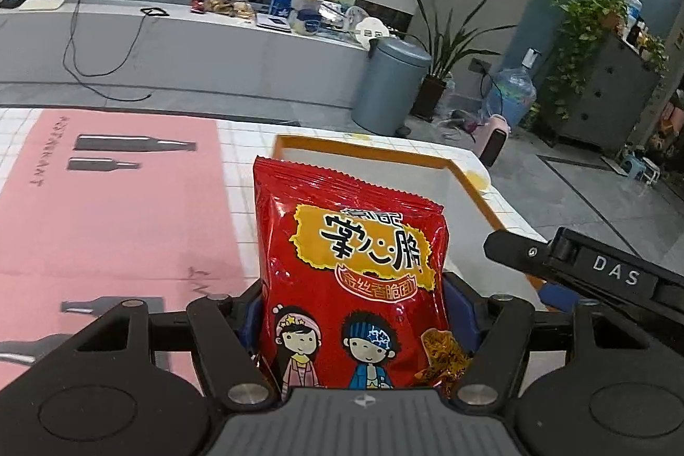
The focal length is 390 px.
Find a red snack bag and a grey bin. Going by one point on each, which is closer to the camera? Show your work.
Red snack bag: at (349, 252), depth ≈ 13.3 cm
Grey bin: at (398, 66), depth ≈ 153.9 cm
Comparison: 13.3 < 153.9
Closer: red snack bag
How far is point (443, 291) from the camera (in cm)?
13.4
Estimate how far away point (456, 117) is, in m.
2.172
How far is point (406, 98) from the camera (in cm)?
164.5
